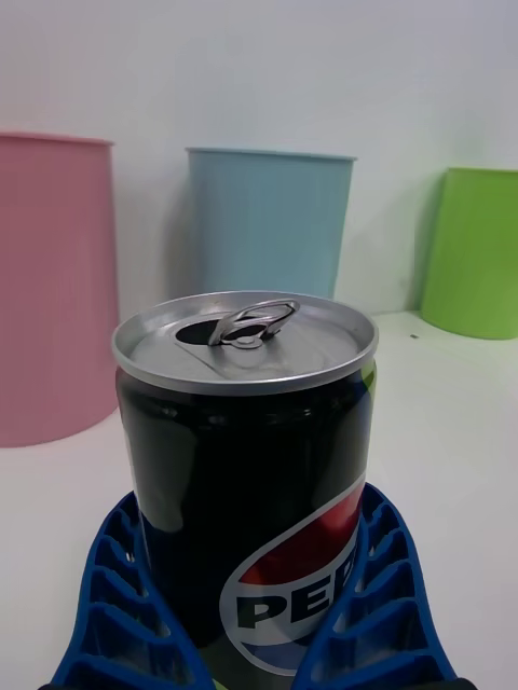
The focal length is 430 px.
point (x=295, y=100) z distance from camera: 49 cm
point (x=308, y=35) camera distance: 47 cm
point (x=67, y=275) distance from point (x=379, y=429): 29 cm
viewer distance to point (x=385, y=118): 55 cm
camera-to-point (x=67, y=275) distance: 30 cm
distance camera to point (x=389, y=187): 60 cm
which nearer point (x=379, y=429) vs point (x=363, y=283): point (x=379, y=429)
